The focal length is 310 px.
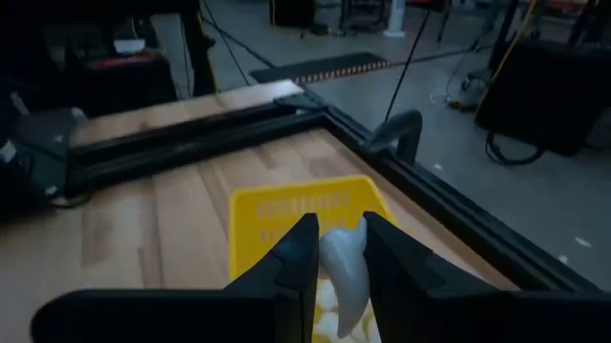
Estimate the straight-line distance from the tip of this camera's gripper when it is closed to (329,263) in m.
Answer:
0.02

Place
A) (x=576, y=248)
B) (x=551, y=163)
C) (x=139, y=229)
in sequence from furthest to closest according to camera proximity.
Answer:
(x=551, y=163), (x=576, y=248), (x=139, y=229)

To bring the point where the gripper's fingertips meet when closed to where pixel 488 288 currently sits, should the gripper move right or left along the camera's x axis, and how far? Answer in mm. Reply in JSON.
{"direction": "right", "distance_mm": 24}

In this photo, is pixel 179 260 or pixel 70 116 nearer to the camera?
pixel 179 260

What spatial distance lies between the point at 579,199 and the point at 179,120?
1858mm

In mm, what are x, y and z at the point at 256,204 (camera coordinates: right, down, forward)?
(-40, 24, 240)

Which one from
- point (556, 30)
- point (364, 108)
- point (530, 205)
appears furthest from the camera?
point (556, 30)

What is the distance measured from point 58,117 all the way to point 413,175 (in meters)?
0.44

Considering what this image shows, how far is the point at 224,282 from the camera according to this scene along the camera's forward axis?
0.24 meters

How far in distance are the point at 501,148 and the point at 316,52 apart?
2.08 m

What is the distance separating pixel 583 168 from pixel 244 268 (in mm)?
2179

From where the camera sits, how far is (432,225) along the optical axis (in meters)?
0.29

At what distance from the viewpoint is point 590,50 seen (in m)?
1.60

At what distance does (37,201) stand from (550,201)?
1.87m

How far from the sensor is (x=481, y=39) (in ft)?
10.91

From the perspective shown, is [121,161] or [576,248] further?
[576,248]

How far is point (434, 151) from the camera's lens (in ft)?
6.00

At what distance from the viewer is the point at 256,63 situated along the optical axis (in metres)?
2.93

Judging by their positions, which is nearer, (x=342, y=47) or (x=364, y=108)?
(x=364, y=108)

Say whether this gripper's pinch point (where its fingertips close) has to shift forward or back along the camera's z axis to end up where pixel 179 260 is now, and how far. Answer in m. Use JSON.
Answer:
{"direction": "forward", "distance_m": 0.146}

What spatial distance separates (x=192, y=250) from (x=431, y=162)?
1.69 meters

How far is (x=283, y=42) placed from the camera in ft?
11.46

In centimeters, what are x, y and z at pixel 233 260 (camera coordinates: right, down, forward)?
(-4.5, 5.3, 18.8)

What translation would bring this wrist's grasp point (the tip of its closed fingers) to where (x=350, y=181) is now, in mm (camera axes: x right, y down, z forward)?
(24, -11, 141)

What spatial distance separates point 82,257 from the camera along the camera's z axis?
0.26 m

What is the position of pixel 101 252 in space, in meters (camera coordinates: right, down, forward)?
(-0.176, 0.067, 0.261)

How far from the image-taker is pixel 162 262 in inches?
9.99
